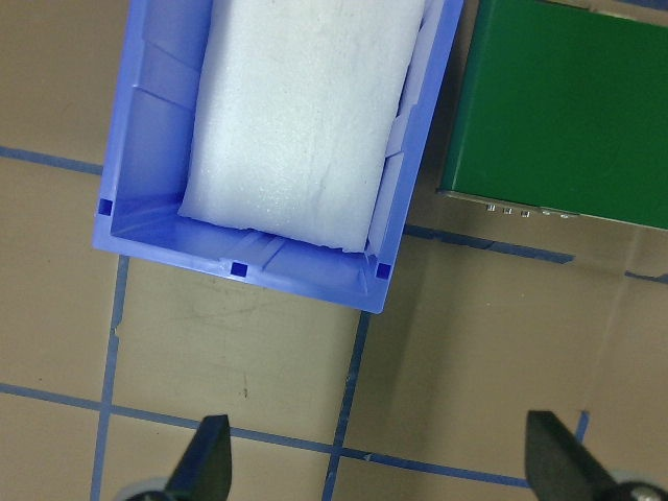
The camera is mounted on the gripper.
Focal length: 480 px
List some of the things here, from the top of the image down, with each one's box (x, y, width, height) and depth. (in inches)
1. blue plastic bin: [93, 0, 370, 312], 14.0 in
2. white foam sheet: [180, 0, 245, 252], 16.0 in
3. green metal box: [440, 0, 228, 229], 14.4 in

